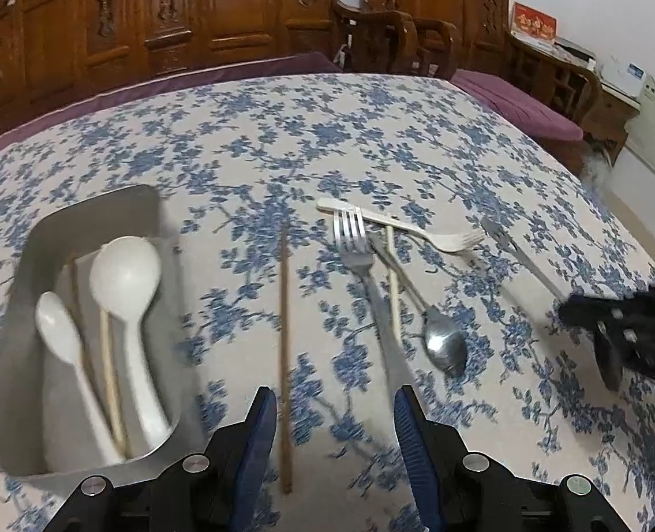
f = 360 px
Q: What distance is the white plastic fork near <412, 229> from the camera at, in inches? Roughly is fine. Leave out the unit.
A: 12
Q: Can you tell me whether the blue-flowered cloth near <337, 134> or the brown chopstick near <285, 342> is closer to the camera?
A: brown chopstick
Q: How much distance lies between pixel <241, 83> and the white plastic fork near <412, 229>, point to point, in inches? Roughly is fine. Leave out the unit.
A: 19
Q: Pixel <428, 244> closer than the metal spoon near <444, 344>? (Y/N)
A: N
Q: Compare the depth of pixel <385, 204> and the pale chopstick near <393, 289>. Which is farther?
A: pixel <385, 204>
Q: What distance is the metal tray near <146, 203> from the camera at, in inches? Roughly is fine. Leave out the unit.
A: 10
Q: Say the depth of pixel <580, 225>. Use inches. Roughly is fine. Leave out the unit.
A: 14
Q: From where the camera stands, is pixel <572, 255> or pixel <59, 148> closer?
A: pixel <572, 255>
